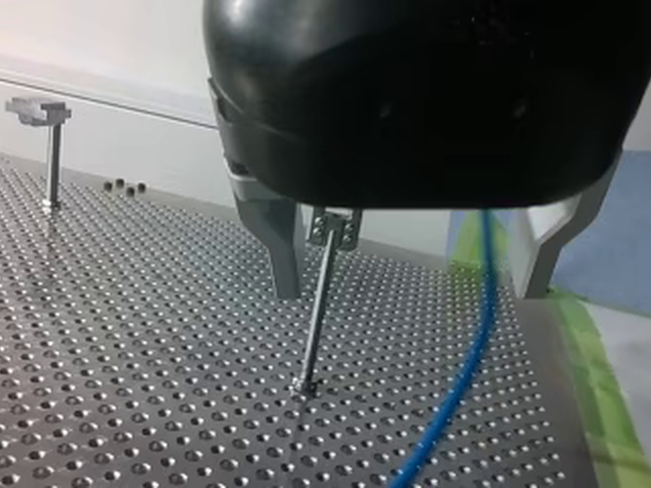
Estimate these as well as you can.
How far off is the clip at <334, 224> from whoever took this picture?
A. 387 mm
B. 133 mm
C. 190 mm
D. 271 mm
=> A. 387 mm
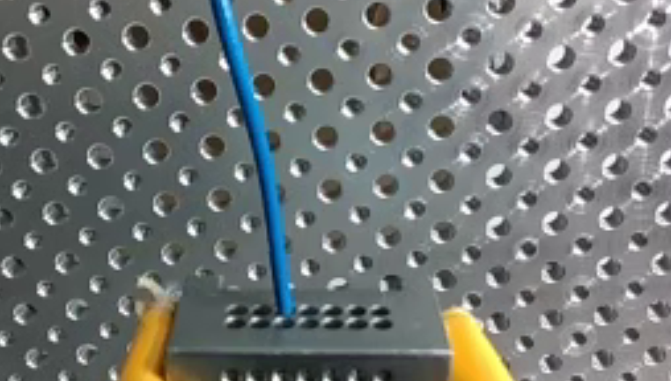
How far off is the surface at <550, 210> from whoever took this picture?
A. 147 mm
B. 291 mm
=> B. 291 mm
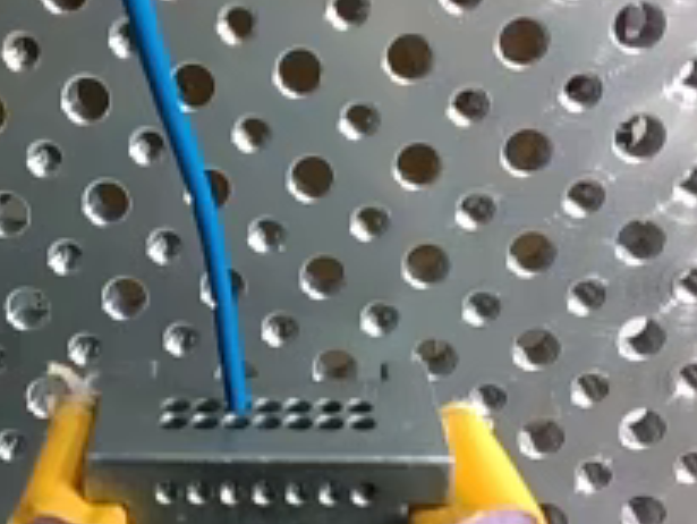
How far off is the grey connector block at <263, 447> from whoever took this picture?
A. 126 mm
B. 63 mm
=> A. 126 mm
